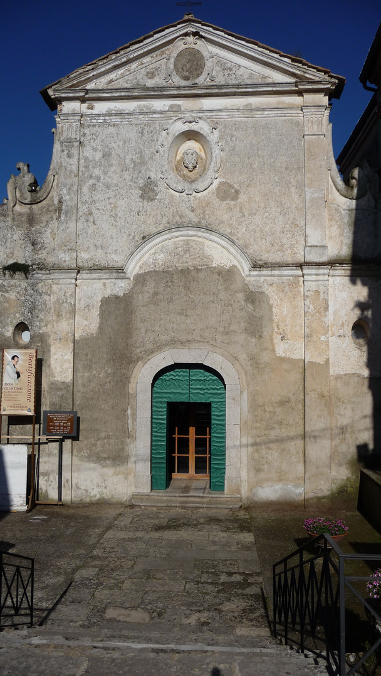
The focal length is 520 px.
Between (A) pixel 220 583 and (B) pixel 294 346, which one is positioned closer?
(A) pixel 220 583

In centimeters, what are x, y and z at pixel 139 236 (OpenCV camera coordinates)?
(-106, -211, 1082)

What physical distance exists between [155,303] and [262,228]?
8.76 feet

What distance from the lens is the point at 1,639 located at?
533cm

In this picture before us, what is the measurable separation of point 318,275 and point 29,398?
629cm

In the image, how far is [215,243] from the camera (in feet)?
35.1

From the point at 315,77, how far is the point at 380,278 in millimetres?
4292

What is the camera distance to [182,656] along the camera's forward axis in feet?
16.8

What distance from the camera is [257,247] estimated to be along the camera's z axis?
10578 millimetres

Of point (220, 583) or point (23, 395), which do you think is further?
point (23, 395)

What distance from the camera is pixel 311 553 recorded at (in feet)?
26.9

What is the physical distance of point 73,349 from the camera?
423 inches

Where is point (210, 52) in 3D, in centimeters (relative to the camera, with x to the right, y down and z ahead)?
(41, -598, 1091)

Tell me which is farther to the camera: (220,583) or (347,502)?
(347,502)

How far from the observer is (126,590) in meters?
6.88

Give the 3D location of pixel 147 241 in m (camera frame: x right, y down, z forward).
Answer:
(-0.88, -1.98, 10.73)

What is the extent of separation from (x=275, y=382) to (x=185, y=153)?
16.9 ft

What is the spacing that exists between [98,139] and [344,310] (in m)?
6.26

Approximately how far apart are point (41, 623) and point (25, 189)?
8.44m

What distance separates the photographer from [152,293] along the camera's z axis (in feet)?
35.3

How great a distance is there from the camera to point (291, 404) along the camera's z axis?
10.3 metres
